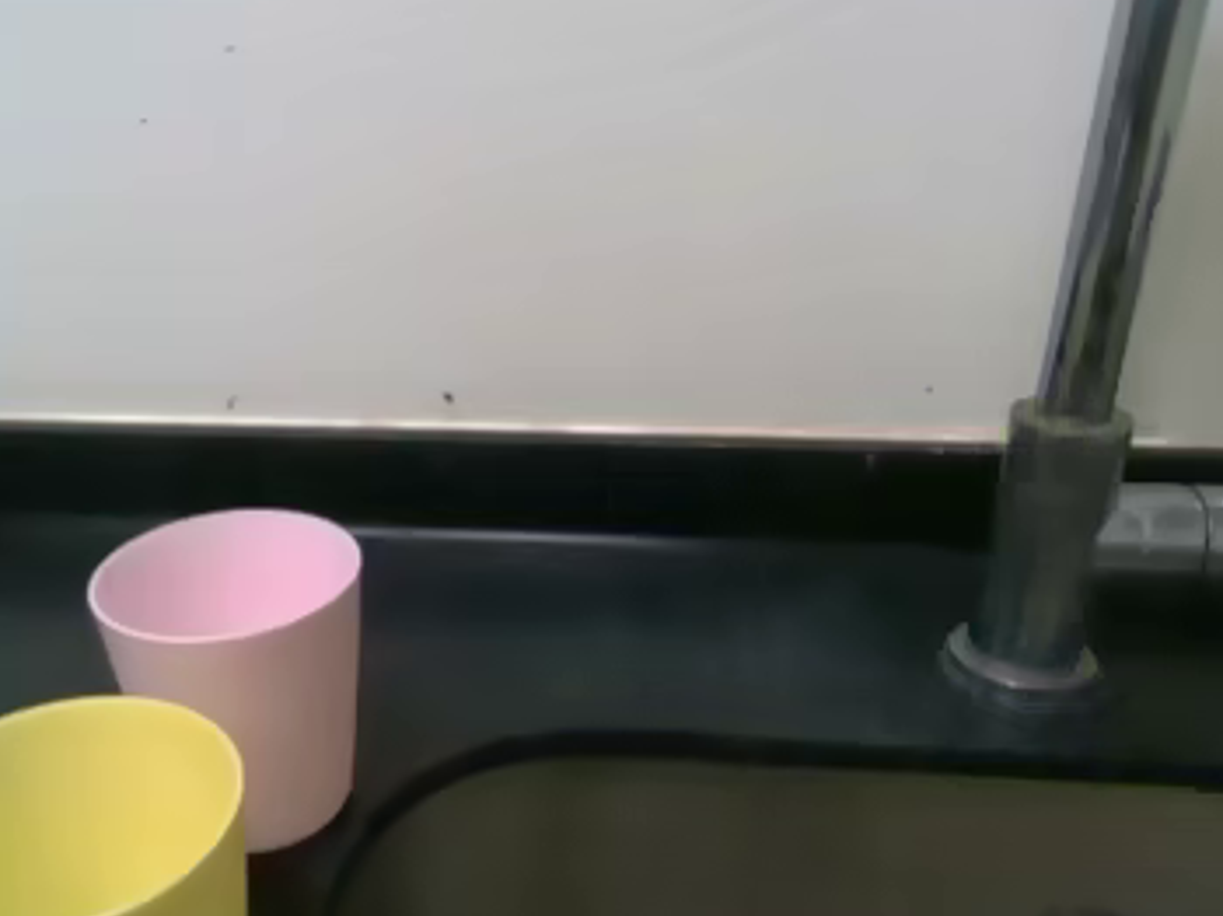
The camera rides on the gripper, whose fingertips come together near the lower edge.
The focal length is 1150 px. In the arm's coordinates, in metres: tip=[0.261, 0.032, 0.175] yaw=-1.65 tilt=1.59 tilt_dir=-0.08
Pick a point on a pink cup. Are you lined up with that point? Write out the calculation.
Pink cup: pixel (225, 596)
Where the gripper would land if lowered straight down: below the image
Offset right in the image ≈ -0.086 m
Offset up in the image ≈ 0.231 m
Image right, in the arm's axes = (cos(yaw), sin(yaw)) = (cos(-1.65), sin(-1.65)) = (-0.079, -0.997)
Image up, in the arm's axes = (-sin(yaw), cos(yaw)) = (0.997, -0.079)
Move = offset right × image right + offset up × image up = -0.086 × (-0.079, -0.997) + 0.231 × (0.997, -0.079) = (0.237, 0.067) m
New position = tip + move = (0.261, 0.032) + (0.237, 0.067) = (0.498, 0.099) m
Length of the move = √(0.237² + 0.067²) = 0.246 m
Lined up (within 0.02 m)? 0.246 ≥ 0.02, so no
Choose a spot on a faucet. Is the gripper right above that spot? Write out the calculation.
Faucet: pixel (1015, 659)
Where the gripper would land if lowered straight down: below the image
Offset right in the image ≈ 0.172 m
Offset up in the image ≈ 0.255 m
Image right, in the arm's axes = (cos(yaw), sin(yaw)) = (cos(-1.65), sin(-1.65)) = (-0.079, -0.997)
Image up, in the arm's axes = (-sin(yaw), cos(yaw)) = (0.997, -0.079)
Move = offset right × image right + offset up × image up = 0.172 × (-0.079, -0.997) + 0.255 × (0.997, -0.079) = (0.241, -0.192) m
New position = tip + move = (0.261, 0.032) + (0.241, -0.192) = (0.502, -0.160) m
Length of the move = √(0.241² + (-0.192)²) = 0.308 m
Lined up (within 0.02 m)? 0.308 ≥ 0.02, so no
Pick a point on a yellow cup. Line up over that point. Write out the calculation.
Yellow cup: pixel (61, 826)
Where the gripper would land if lowered straight down: below the image
Offset right in the image ≈ -0.108 m
Offset up in the image ≈ 0.136 m
Image right, in the arm's axes = (cos(yaw), sin(yaw)) = (cos(-1.65), sin(-1.65)) = (-0.079, -0.997)
Image up, in the arm's axes = (-sin(yaw), cos(yaw)) = (0.997, -0.079)
Move = offset right × image right + offset up × image up = -0.108 × (-0.079, -0.997) + 0.136 × (0.997, -0.079) = (0.144, 0.097) m
New position = tip + move = (0.261, 0.032) + (0.144, 0.097) = (0.405, 0.129) m
Length of the move = √(0.144² + 0.097²) = 0.174 m
Already lined up (within 0.02 m)? 0.174 ≥ 0.02, so no
